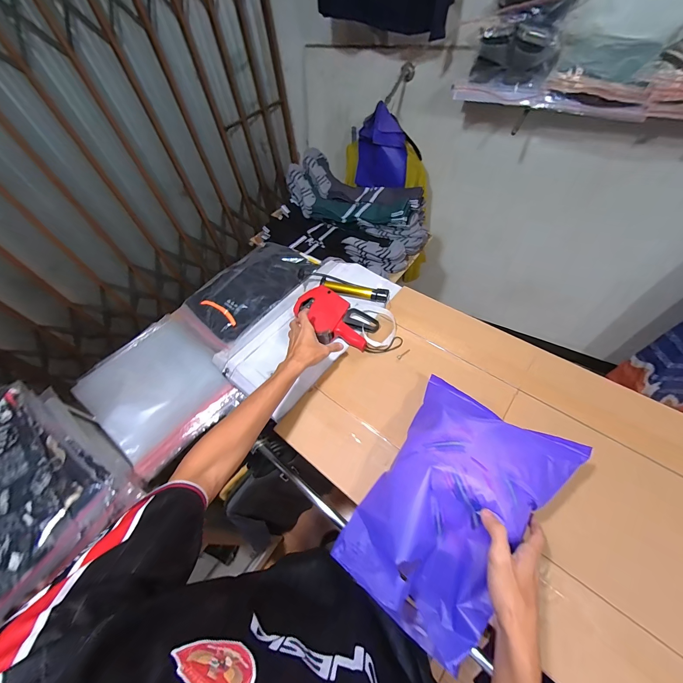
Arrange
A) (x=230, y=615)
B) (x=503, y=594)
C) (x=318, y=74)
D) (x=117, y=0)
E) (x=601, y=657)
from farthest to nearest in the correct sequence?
(x=318, y=74) > (x=117, y=0) > (x=601, y=657) > (x=503, y=594) > (x=230, y=615)

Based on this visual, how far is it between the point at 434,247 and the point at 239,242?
1.27m

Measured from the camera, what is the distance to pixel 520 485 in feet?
1.37

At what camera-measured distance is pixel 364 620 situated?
406 mm

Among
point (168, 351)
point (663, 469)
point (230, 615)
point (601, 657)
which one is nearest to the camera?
point (230, 615)

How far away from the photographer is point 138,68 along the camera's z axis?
1225 millimetres

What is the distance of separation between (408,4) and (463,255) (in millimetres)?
1073

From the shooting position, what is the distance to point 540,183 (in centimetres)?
134.7

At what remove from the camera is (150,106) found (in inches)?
51.96

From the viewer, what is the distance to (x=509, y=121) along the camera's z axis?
1209 millimetres

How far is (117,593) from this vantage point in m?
0.23

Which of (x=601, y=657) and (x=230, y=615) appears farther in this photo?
(x=601, y=657)

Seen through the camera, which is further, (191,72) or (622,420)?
(191,72)

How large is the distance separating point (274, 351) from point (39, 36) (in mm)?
1373

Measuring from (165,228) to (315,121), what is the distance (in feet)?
3.38

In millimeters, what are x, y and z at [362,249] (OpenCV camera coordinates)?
(71, -314, 1012)

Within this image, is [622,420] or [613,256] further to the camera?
[613,256]

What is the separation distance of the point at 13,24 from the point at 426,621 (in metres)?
1.88

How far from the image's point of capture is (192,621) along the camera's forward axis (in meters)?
0.25

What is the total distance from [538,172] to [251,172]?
1.54 m

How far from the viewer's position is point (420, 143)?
146.3 cm

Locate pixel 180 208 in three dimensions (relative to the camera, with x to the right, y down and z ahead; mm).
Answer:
(-873, -721, 1613)

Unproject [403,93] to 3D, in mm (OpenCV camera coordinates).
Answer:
(283, -1125, 1348)
